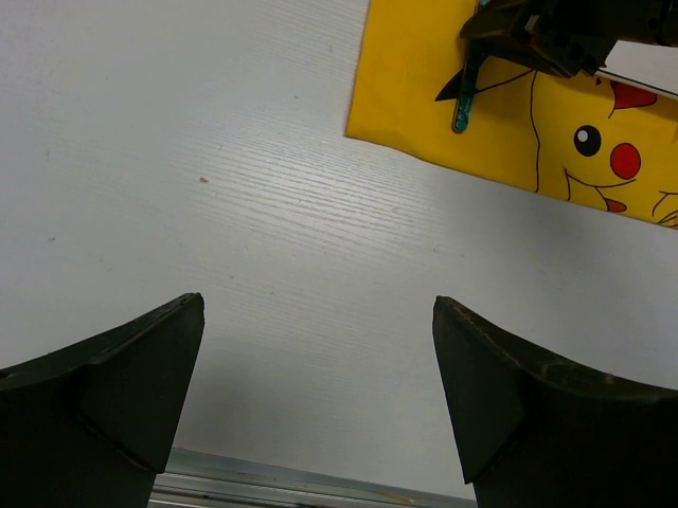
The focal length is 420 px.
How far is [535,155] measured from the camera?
37.2 centimetres

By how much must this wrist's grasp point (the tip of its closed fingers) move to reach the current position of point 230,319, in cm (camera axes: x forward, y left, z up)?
(18.0, 7.4, -3.2)

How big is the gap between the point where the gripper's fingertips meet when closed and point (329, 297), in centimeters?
19.4

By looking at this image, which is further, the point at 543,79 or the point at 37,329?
the point at 543,79

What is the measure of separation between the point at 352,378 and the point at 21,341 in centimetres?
25.3

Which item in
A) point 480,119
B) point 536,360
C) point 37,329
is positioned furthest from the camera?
point 480,119

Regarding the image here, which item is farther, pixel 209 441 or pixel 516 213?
pixel 516 213

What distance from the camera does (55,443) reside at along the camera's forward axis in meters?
0.07

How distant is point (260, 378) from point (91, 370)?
0.854 ft

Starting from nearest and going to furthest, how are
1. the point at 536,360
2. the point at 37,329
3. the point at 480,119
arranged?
the point at 536,360, the point at 37,329, the point at 480,119

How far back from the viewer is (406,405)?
0.35m

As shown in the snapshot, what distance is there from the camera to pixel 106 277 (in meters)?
0.32

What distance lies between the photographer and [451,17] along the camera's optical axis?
14.26 inches

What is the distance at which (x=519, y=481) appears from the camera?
80mm

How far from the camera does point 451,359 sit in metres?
0.12

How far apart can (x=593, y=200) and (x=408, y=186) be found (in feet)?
0.58

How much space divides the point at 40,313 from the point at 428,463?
0.33 m

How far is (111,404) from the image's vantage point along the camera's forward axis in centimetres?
9.0

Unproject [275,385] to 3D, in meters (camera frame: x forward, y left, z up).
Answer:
(0.334, 0.044, -0.103)

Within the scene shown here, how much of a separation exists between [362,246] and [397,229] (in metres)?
0.03

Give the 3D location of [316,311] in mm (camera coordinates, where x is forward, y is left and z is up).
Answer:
(340, 12, -44)

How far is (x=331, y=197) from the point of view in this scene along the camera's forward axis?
34.4 cm

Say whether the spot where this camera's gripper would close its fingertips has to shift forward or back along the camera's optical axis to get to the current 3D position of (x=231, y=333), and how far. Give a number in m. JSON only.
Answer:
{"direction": "forward", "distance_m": 0.180}

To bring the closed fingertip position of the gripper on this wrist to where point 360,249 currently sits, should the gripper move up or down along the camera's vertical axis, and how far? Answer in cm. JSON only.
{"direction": "up", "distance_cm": 2.4}

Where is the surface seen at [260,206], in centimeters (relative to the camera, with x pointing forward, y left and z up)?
(33.5, 5.7, 4.1)

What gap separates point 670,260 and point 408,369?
0.28 m

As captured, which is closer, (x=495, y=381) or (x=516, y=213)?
(x=495, y=381)
